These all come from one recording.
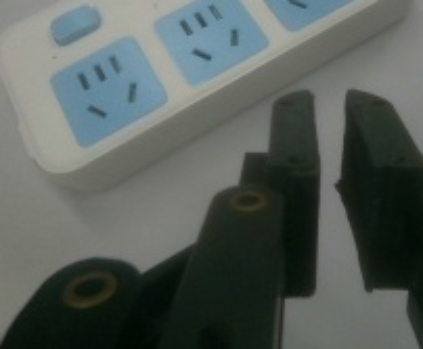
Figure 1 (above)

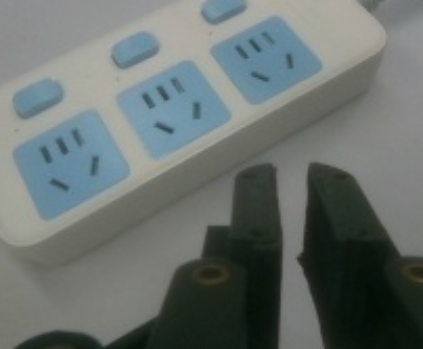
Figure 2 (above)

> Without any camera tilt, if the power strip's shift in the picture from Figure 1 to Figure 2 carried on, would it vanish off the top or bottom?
bottom
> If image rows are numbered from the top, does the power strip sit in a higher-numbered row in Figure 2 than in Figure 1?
yes
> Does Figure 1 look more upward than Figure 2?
no
